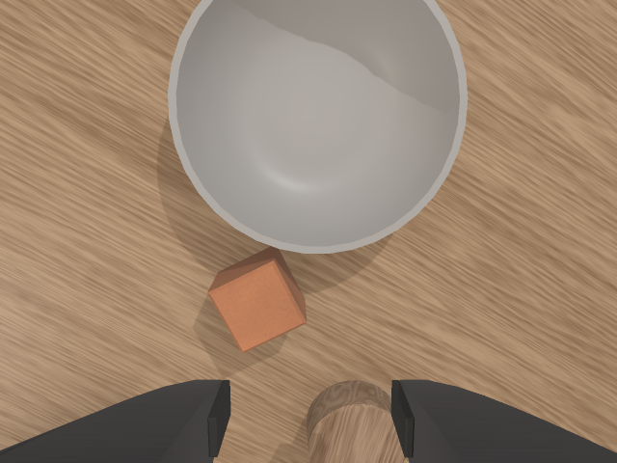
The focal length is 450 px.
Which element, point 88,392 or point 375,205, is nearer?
point 375,205

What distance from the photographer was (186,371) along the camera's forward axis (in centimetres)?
22.1

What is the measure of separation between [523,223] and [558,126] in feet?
0.150

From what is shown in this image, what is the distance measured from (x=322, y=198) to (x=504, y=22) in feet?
0.353

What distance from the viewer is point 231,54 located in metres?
0.179

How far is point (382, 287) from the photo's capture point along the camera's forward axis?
0.708ft

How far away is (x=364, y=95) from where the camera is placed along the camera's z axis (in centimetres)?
19.2

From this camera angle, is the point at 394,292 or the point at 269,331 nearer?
the point at 269,331

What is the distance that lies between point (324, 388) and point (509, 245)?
0.374 ft

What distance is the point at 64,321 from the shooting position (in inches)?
8.40

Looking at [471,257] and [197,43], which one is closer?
[197,43]

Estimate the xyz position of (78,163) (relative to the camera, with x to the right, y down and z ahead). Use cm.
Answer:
(-10.1, -3.0, 19.8)

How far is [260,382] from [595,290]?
17.1 centimetres

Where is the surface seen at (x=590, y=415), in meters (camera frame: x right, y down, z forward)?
(0.148, 0.096, 0.235)

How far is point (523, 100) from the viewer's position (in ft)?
0.653

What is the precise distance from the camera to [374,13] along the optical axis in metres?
0.175

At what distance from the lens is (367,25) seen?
18.0cm
